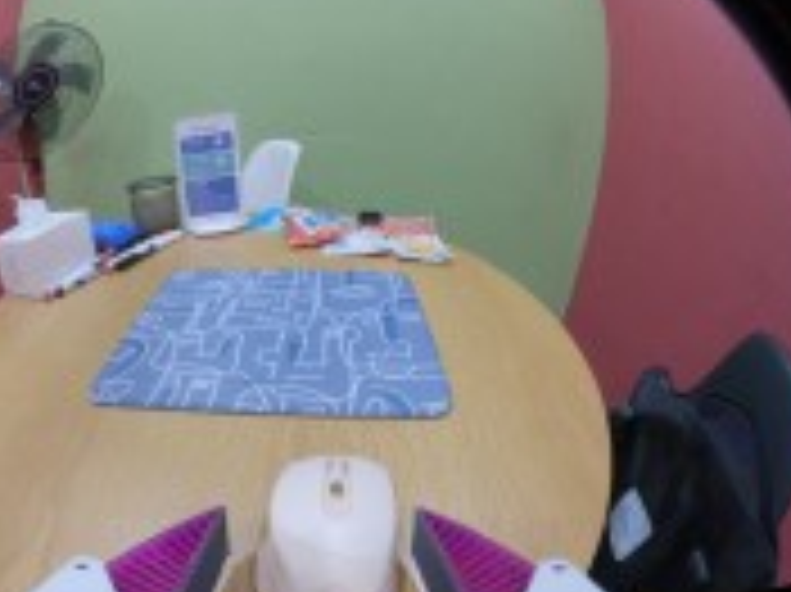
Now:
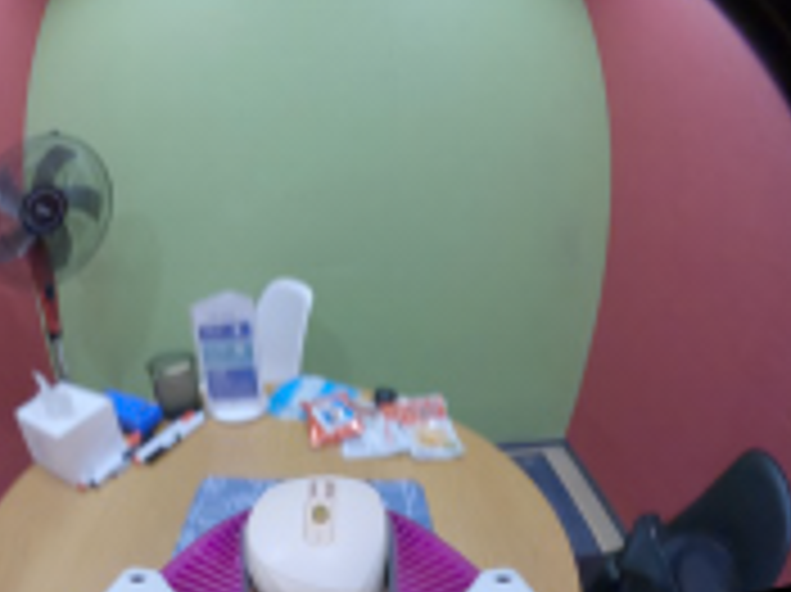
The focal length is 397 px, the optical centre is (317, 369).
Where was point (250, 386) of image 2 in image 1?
[231, 198]
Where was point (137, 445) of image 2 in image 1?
[110, 256]
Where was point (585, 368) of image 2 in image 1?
[581, 261]
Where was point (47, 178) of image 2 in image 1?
[40, 59]
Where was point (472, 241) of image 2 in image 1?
[466, 117]
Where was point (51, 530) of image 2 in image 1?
[9, 338]
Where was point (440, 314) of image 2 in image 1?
[433, 185]
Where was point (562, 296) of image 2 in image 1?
[558, 183]
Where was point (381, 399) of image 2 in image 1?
[367, 219]
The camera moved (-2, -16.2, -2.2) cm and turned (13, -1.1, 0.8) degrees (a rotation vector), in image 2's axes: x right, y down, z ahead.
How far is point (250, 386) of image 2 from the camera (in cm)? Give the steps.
Match in image 1: (231, 198)
Lens distortion: too large to triangulate
Depth by eye ≈ 65.3 cm
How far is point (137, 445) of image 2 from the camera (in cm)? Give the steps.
Match in image 1: (110, 256)
Lens distortion: too large to triangulate
Depth by eye ≈ 57.0 cm
